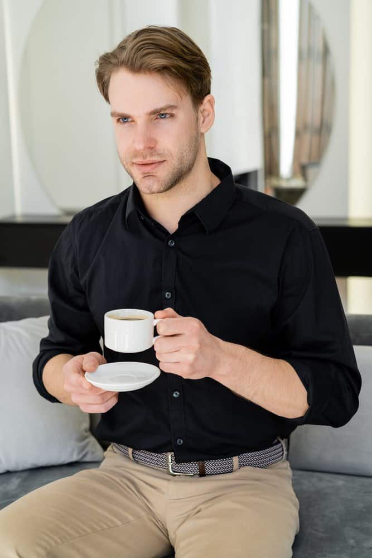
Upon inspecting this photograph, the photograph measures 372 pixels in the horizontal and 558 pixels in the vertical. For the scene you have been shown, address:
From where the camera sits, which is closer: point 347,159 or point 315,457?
point 315,457

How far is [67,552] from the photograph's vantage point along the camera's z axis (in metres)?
1.36

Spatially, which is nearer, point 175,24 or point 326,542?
point 326,542

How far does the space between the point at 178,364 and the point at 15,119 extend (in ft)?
7.03

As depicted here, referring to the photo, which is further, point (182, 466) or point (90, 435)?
point (90, 435)

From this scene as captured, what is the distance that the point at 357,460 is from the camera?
187 cm

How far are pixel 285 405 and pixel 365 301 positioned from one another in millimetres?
1539

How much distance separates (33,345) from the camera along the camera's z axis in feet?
6.64

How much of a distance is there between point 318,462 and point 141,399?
59 centimetres

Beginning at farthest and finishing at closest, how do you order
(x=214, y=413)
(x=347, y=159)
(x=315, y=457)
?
(x=347, y=159) > (x=315, y=457) > (x=214, y=413)

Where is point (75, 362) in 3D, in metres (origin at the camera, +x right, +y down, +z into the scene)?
(-0.21, 0.16, 1.42)

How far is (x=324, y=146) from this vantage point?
9.04 ft

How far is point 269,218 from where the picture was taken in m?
1.57

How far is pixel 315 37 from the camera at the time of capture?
2713 mm

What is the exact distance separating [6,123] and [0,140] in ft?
0.27

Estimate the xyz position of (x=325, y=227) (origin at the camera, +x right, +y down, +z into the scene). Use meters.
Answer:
(0.48, -0.17, 2.53)

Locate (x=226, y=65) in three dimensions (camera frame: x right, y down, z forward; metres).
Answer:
(0.15, -0.82, 2.85)

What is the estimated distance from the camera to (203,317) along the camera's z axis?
1.56 meters

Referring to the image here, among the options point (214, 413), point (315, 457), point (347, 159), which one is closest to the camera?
point (214, 413)

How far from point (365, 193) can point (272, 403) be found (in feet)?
5.14

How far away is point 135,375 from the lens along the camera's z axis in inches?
52.7

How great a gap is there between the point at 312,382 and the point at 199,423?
0.85 ft

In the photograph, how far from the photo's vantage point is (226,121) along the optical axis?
2891 mm
